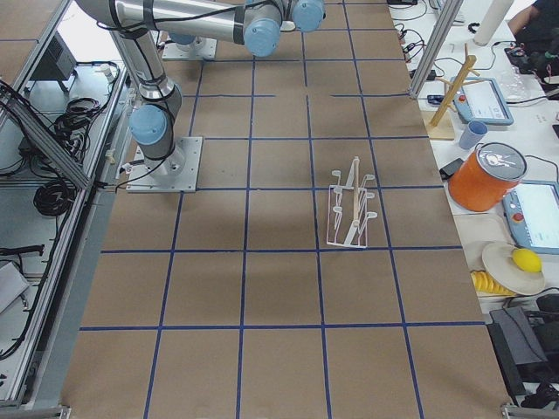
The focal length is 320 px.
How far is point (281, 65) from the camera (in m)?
1.517
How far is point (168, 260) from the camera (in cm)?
104.8
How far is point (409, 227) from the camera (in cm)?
109.8
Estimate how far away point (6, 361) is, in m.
1.494
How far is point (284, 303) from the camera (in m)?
0.978
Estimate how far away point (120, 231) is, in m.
1.098
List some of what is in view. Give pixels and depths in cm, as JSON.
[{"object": "black power adapter", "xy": [445, 172], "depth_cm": 125.6}, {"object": "beige plate", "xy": [499, 260], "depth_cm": 108.6}, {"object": "wooden mug tree stand", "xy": [441, 126], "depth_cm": 140.6}, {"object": "orange bucket with lid", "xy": [494, 169], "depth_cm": 105.8}, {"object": "aluminium frame post", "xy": [445, 21], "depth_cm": 112.0}, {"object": "blue-grey cup on desk", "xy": [475, 131], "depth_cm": 130.1}]
